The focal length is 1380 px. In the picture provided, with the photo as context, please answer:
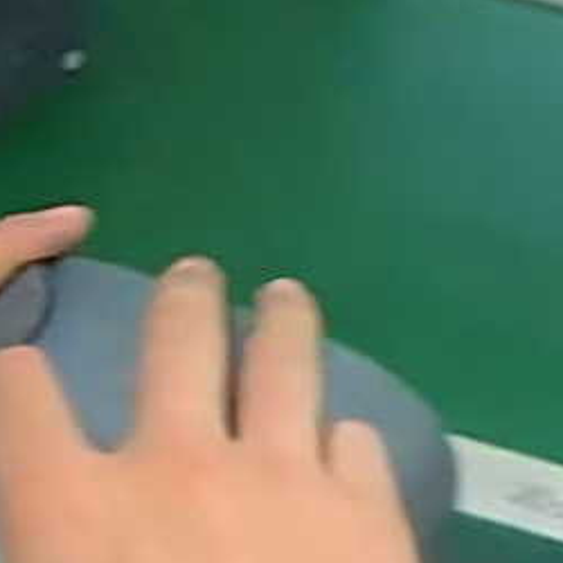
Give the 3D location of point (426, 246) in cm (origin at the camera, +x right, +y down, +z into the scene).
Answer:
(8.2, -2.0, 77.7)

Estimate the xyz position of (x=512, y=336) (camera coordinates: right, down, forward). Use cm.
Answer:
(12.1, 2.9, 72.3)

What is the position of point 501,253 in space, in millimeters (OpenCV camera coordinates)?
(121, -15, 759)

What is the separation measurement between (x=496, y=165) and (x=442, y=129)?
0.04 metres

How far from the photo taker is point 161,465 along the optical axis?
25.6 centimetres

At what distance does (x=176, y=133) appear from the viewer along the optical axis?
0.80 m

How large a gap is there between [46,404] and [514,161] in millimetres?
562

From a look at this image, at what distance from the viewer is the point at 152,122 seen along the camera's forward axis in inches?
31.37

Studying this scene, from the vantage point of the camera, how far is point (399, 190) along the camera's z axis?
80.5 cm

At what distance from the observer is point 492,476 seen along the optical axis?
22.08 inches

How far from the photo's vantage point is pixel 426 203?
31.38 inches

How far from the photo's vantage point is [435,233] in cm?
78.4

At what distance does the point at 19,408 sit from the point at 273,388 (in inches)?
2.09

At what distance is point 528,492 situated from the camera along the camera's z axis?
22.17 inches

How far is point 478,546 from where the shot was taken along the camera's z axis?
1.796 ft
